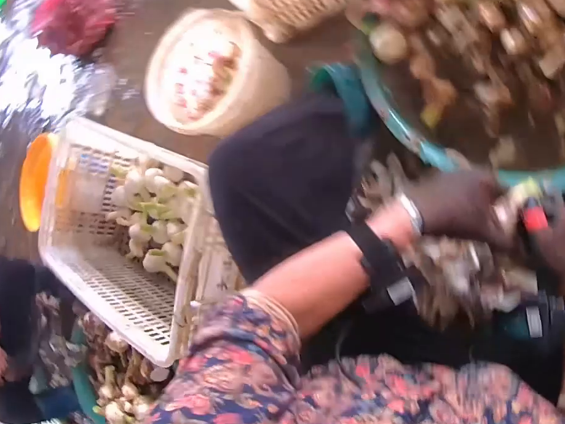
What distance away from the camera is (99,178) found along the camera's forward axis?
37.98 inches

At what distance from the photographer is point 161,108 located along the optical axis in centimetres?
73.5

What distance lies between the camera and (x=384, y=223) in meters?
0.357

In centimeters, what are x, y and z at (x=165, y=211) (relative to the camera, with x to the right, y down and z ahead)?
(-30.8, 0.7, 96.1)

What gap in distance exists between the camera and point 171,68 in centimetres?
78.1

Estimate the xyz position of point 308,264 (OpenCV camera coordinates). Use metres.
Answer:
(0.023, 0.047, 0.342)

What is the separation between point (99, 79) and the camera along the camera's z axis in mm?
1356

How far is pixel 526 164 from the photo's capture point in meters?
0.516

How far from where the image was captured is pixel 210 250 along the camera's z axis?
656 mm

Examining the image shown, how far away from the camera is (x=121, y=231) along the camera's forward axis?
1106 millimetres

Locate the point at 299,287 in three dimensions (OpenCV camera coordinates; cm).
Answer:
(1.3, 6.6, 33.3)

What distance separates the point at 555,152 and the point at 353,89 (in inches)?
13.62

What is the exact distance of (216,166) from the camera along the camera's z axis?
45.0 cm

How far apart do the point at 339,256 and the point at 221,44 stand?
2.261 feet
